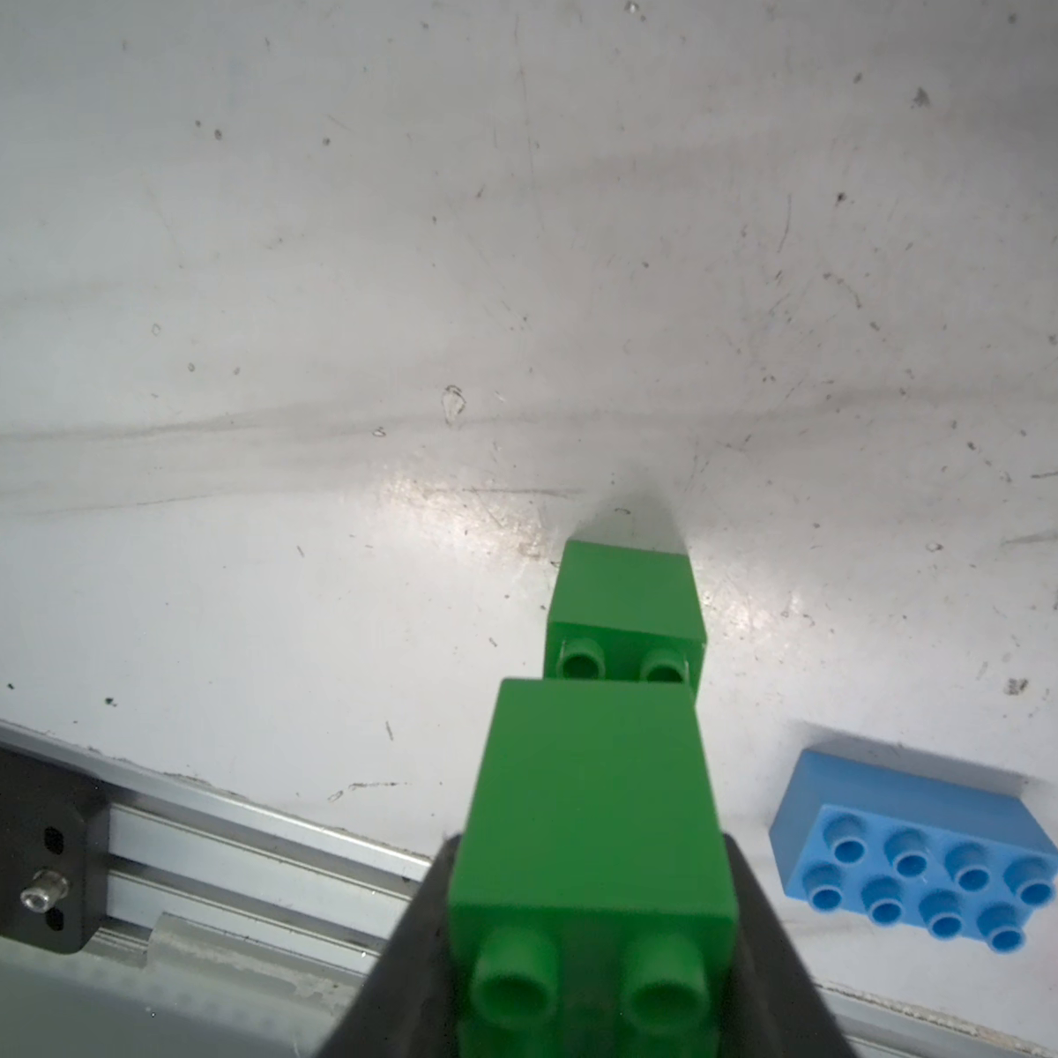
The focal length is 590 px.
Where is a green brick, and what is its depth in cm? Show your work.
Position in the image: (592, 897)
Endpoints: (455, 868), (728, 868)
Span in pixels = 728 - 455 = 273 px
Physical span ≈ 3.2 cm
Distance from the camera = focal length · physical span / span in pixels = 590 · 3.2 / 273 = 6.9 cm
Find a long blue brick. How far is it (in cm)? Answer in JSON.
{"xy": [897, 846], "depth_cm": 14.8}
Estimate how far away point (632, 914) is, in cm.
6.4
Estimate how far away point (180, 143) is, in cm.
12.7
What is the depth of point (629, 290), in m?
0.130
